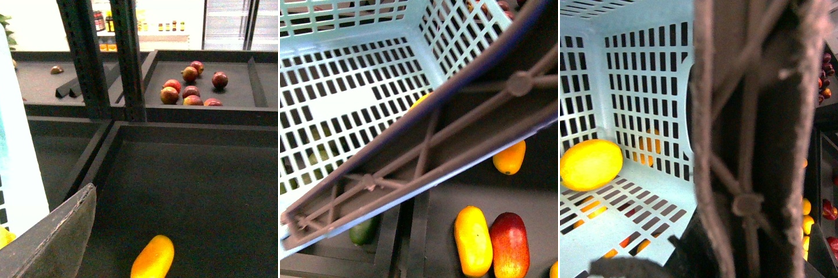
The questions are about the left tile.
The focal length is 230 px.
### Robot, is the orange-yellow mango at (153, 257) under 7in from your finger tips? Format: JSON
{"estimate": false}

